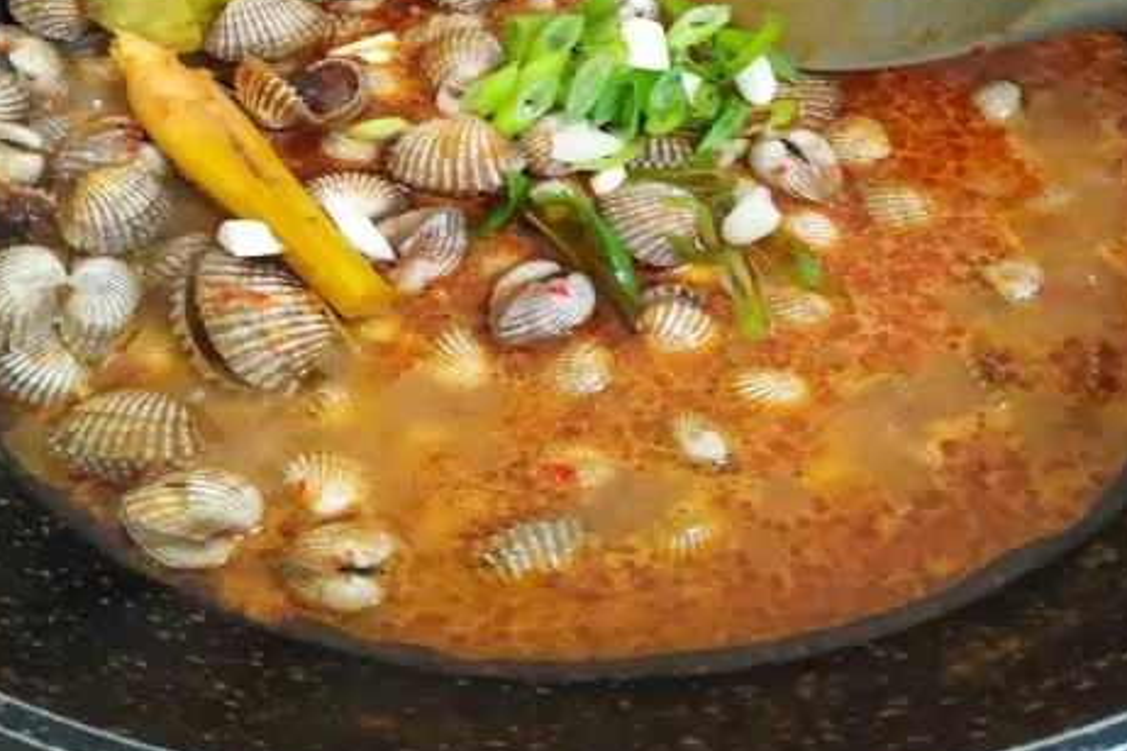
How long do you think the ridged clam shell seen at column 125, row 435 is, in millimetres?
34
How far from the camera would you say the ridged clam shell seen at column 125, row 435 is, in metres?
0.497
